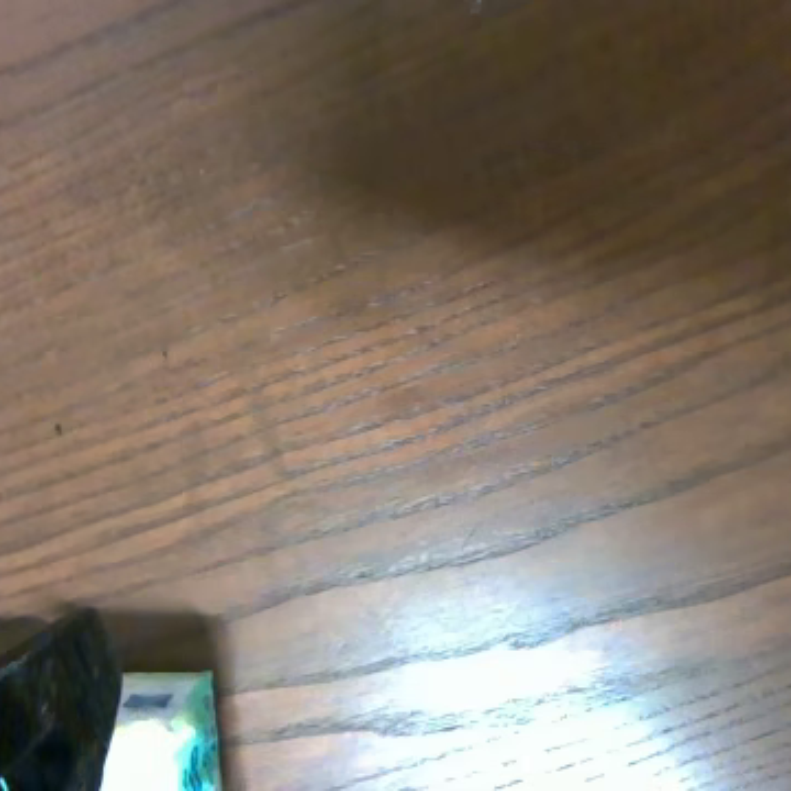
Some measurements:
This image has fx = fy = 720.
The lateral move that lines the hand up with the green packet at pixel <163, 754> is 7 cm left.
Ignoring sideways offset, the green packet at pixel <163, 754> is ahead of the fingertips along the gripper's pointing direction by 5 cm.
